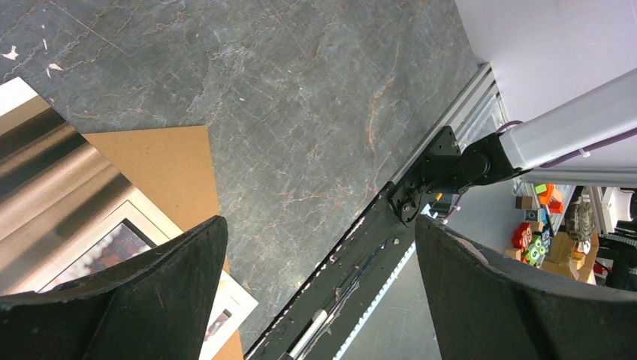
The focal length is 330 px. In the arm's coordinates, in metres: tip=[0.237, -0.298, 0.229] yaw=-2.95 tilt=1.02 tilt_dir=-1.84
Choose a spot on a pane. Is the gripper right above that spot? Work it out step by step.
Pane: at (120, 245)
Going straight down, the gripper lands at: (194, 198)
Error right in the image: about -0.065 m
Error up in the image: about -0.039 m
Image right, in the arm's axes = (cos(yaw), sin(yaw)) = (cos(-2.95), sin(-2.95)) = (-0.982, -0.190)
Image up, in the arm's axes = (-sin(yaw), cos(yaw)) = (0.190, -0.982)
Move = error right * image right + error up * image up = -0.065 * (-0.982, -0.190) + (-0.039) * (0.190, -0.982) = (0.056, 0.051) m
Target = tip + move = (0.237, -0.298) + (0.056, 0.051) = (0.293, -0.247) m
Length of the move = sqrt(0.056^2 + 0.051^2) = 0.076 m
Lined up (within 0.02 m)? 0.076 >= 0.02, so no
